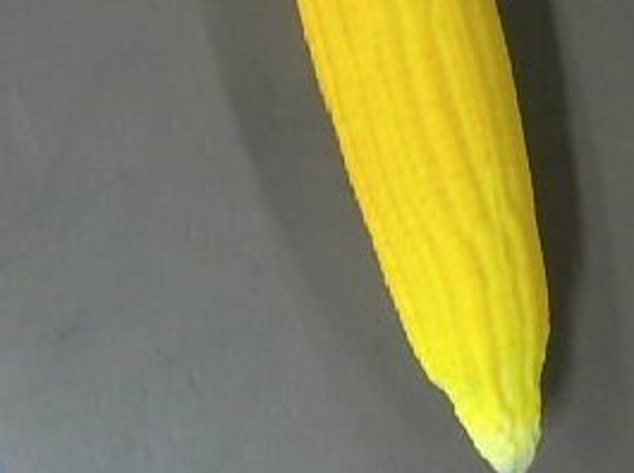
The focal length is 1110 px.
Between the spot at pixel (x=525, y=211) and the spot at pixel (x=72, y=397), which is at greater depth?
The spot at pixel (x=72, y=397)
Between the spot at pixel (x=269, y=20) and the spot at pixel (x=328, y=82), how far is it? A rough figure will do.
0.04 meters
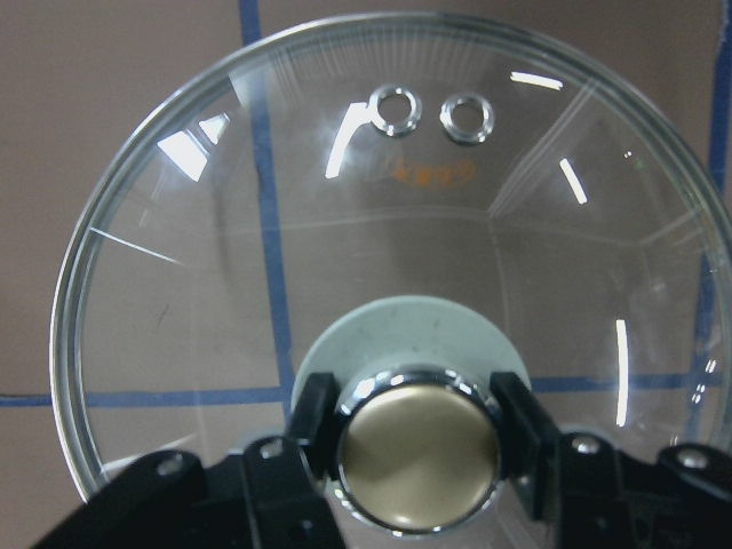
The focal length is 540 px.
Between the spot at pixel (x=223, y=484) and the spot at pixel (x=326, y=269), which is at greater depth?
The spot at pixel (x=326, y=269)
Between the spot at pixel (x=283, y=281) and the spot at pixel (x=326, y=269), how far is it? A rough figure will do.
0.03 meters
